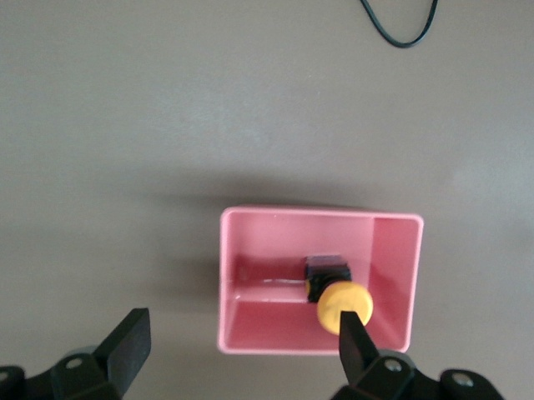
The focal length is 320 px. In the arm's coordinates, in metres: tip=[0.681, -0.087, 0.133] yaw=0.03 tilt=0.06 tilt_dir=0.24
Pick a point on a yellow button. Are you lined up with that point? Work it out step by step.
Yellow button: at (342, 296)
Going straight down, the gripper lands at: (247, 252)
Offset right in the image ≈ 0.065 m
Offset up in the image ≈ -0.012 m
Image right, in the arm's axes = (cos(yaw), sin(yaw)) = (cos(0.03), sin(0.03)) = (1.000, 0.030)
Image up, in the arm's axes = (-sin(yaw), cos(yaw)) = (-0.030, 1.000)
Move = offset right * image right + offset up * image up = 0.065 * (1.000, 0.030) + (-0.012) * (-0.030, 1.000) = (0.065, -0.010) m
Goal = tip + move = (0.681, -0.087) + (0.065, -0.010) = (0.746, -0.097) m
Distance to move = sqrt(0.065^2 + (-0.010)^2) = 0.066 m
Lined up (within 0.02 m)? 0.066 >= 0.02, so no
